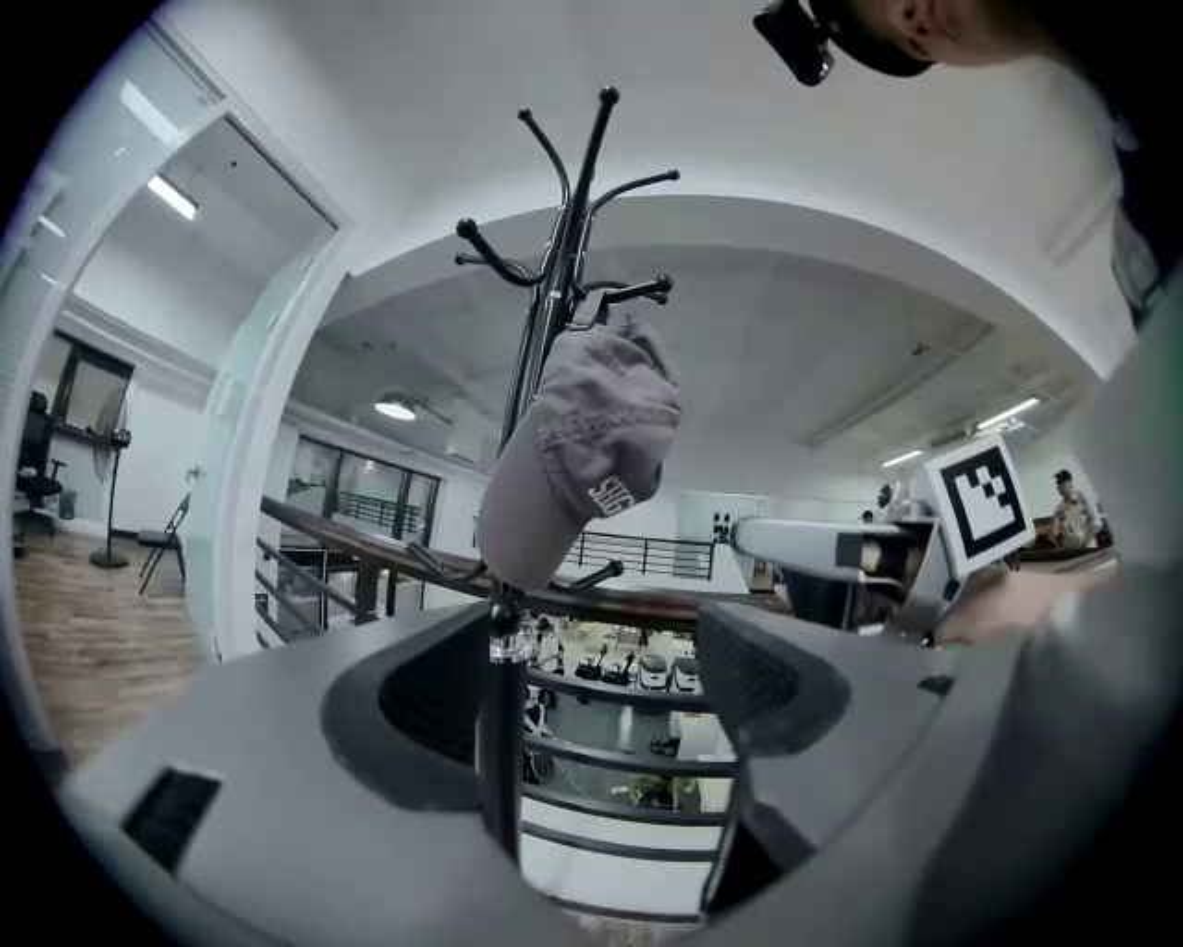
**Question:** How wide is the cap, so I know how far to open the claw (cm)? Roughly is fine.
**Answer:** approximately 11 centimetres

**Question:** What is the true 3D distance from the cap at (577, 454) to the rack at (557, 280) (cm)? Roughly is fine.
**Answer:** approximately 23 centimetres

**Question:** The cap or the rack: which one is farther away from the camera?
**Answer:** the rack

